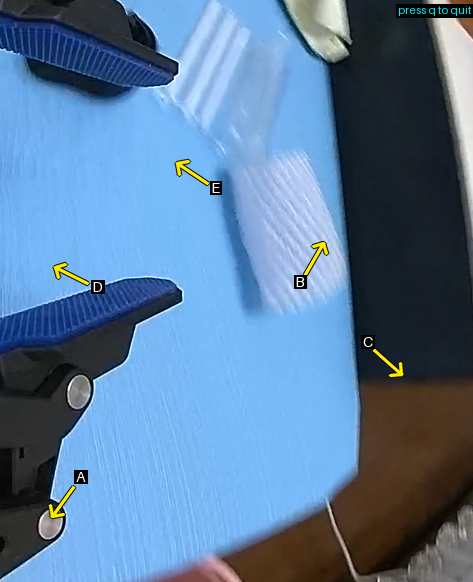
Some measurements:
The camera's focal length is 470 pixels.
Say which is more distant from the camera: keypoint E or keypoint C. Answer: keypoint C
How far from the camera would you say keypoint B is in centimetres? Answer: roughly 26.3 centimetres
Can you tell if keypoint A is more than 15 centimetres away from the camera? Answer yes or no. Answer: no
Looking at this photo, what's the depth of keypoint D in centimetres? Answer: roughly 19.7 centimetres
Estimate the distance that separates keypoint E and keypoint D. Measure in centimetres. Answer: roughly 9.0 centimetres
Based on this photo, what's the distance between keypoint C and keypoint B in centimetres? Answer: roughly 12.4 centimetres
